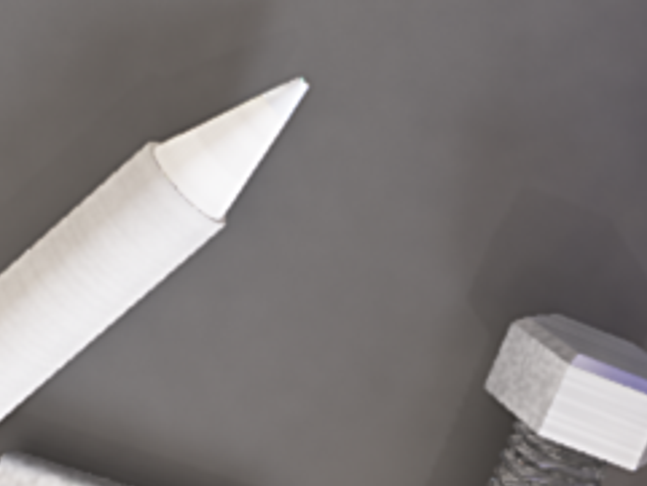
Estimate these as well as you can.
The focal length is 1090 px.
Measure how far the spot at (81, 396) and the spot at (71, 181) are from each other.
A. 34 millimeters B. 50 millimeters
A. 34 millimeters
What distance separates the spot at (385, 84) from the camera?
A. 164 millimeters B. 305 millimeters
A. 164 millimeters
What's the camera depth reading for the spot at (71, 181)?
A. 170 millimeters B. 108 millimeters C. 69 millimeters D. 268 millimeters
A. 170 millimeters
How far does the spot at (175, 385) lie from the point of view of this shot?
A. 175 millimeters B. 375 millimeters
A. 175 millimeters
